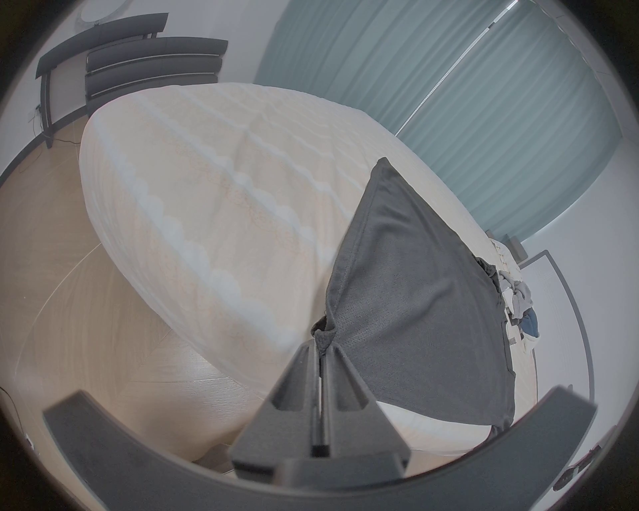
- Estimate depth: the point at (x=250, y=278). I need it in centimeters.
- about 10.8 cm
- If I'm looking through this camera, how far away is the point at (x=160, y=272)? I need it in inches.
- about 3.8 in
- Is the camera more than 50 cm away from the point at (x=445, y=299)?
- no
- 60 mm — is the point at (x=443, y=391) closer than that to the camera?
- no
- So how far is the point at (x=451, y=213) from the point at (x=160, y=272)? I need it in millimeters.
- about 752 mm
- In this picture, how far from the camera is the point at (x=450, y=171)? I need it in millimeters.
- about 1170 mm
